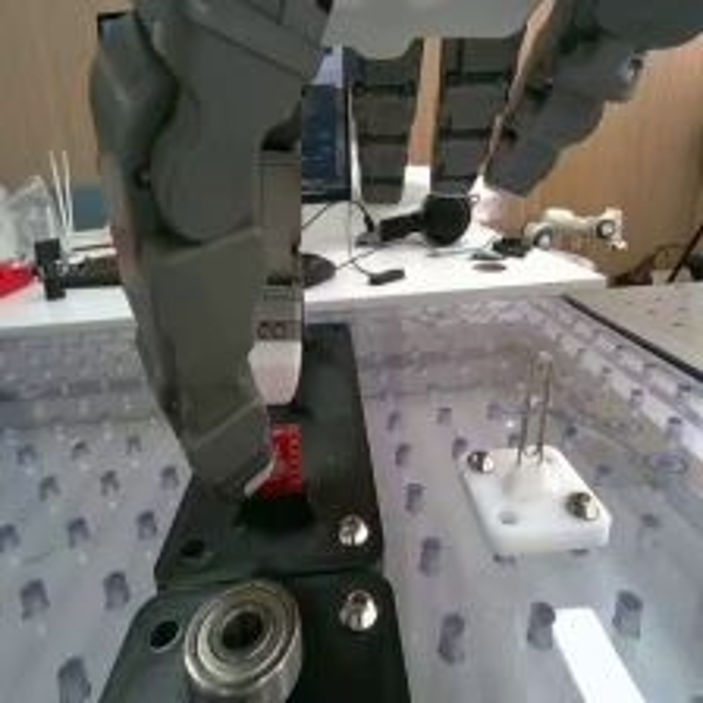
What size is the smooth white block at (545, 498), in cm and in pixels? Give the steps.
Actual span ≈ 3.9 cm
Opposite edges: (472, 506), (593, 493)
Apparent span = √((593 − 472)² + (506 − 493)²) = 122 px
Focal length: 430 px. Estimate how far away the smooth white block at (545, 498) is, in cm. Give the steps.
Depth = focal length × actual span ÷ apparent span = 430 × 3.9 ÷ 122 = 13.7 cm
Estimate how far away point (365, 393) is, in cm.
23.1
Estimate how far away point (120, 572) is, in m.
0.14
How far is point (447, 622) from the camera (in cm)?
11.5
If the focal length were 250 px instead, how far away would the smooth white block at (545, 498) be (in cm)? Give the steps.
Depth = focal length × actual span ÷ apparent span = 250 × 3.9 ÷ 122 = 8.0 cm
